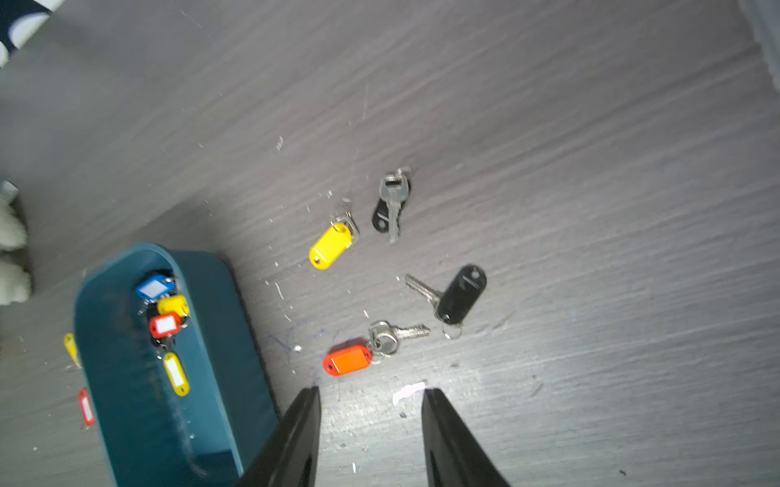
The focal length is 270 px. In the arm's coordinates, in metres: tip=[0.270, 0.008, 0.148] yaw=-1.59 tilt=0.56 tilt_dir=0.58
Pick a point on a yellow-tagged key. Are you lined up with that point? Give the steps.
Yellow-tagged key: at (337, 239)
Spot straight below the gripper: (437, 308)
Error right in the picture ≈ -0.089 m
Error up in the picture ≈ 0.053 m
Picture right, in the arm's axes = (cos(yaw), sin(yaw)) = (cos(-1.59), sin(-1.59)) = (-0.019, -1.000)
Picture up, in the arm's axes = (-sin(yaw), cos(yaw)) = (1.000, -0.019)
Move = error right * picture right + error up * picture up = -0.089 * (-0.019, -1.000) + 0.053 * (1.000, -0.019) = (0.055, 0.088) m
New position = tip + move = (0.270, 0.008) + (0.055, 0.088) = (0.325, 0.096) m
Length of the move = sqrt(0.055^2 + 0.088^2) = 0.104 m
Lined up (within 0.02 m)? 0.104 >= 0.02, so no
